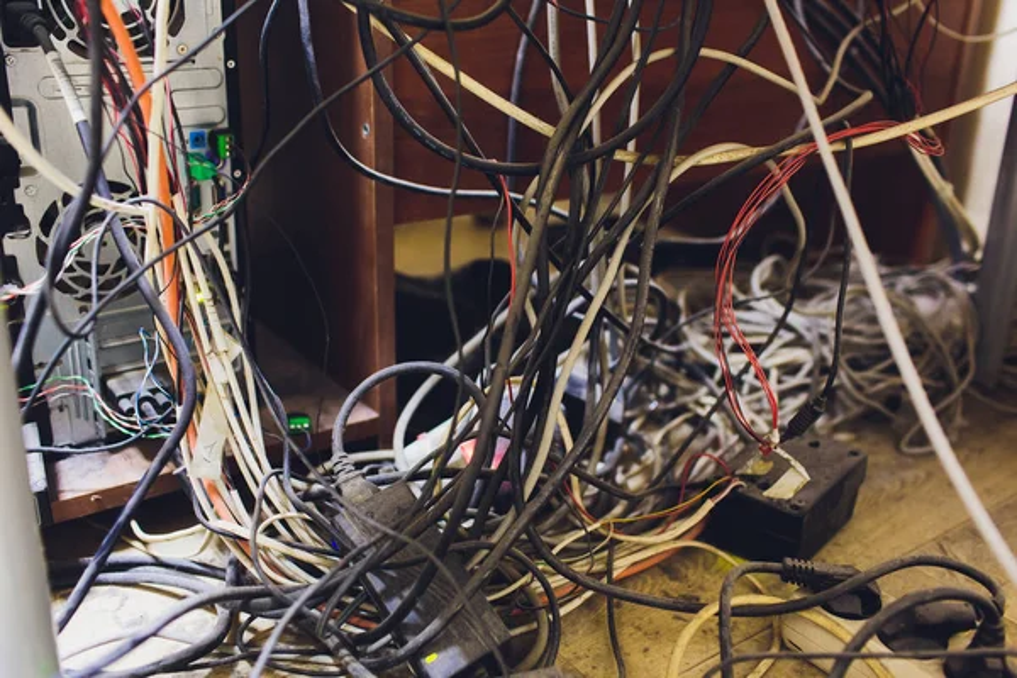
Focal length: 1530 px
> Depth to the wooden panel @ column 134, row 460, please. Report lengths in cm. No need to be exact.
113
> How far away from the viewer does the black plastic housing @ column 795, row 514 sit? Report lengths in cm. No need to be exact.
109
> Checking: how far is the cable connector @ column 829, row 580 from my camera right now? Report lengths in cm. No need to be exact.
102
> In three-dimensional space, how far apart are the cable connector @ column 829, row 580 and the wooden panel @ column 134, row 460? Report lengths in cm. No need to be exact.
51
> what is distance of the point at column 280, row 75 to the camera
Report lengths in cm. No need to be exact.
122
> If you stretched a string from the point at column 751, row 485 straight to the black plastic housing @ column 795, row 514, how long would it be? Report lengths in cm. No need to be exact.
5
